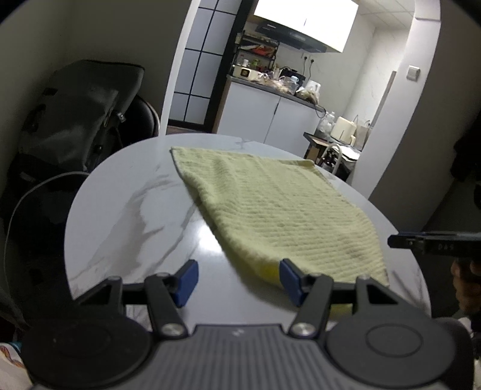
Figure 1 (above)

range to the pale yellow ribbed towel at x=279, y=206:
30.9 cm
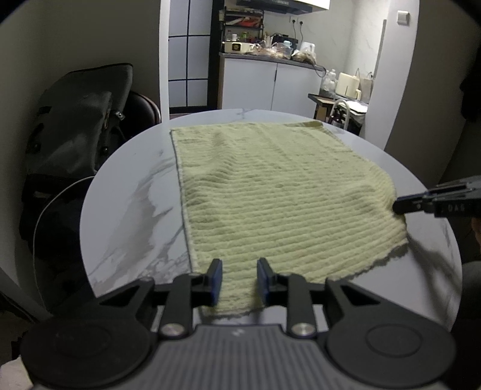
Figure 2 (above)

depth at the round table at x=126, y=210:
21.4 cm
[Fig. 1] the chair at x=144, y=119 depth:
62.8 cm
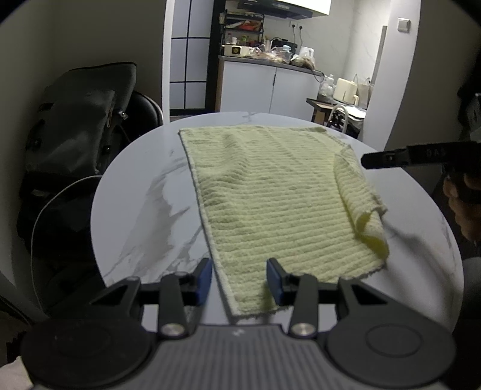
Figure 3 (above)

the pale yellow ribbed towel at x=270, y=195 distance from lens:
25.0 cm
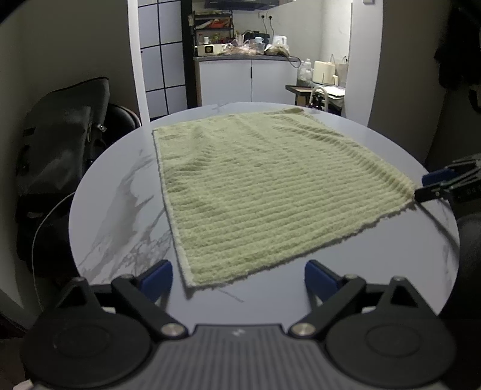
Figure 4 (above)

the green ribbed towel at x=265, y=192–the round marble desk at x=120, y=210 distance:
15.2 cm
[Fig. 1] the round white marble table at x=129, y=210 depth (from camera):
22.0 cm
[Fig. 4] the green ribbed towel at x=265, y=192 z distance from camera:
22.6 cm
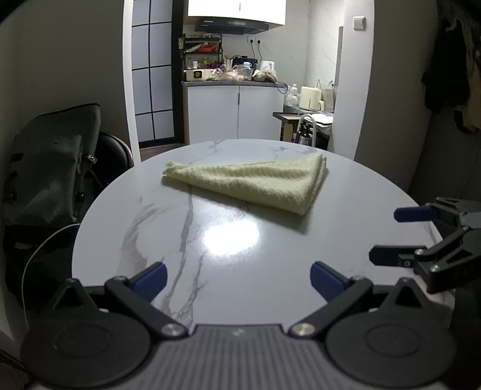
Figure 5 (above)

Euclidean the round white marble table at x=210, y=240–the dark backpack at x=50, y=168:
56.4 cm
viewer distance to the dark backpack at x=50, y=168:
45.1 cm
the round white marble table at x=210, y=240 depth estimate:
23.9 cm
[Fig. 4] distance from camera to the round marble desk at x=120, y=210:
20.8 cm
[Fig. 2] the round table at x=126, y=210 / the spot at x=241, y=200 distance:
12.5 cm
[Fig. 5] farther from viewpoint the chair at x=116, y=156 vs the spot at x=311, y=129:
the spot at x=311, y=129
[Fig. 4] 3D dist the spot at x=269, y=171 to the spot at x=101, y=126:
57.2 cm
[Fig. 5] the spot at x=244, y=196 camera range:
29.6 cm
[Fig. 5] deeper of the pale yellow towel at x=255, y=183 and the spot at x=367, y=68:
the spot at x=367, y=68
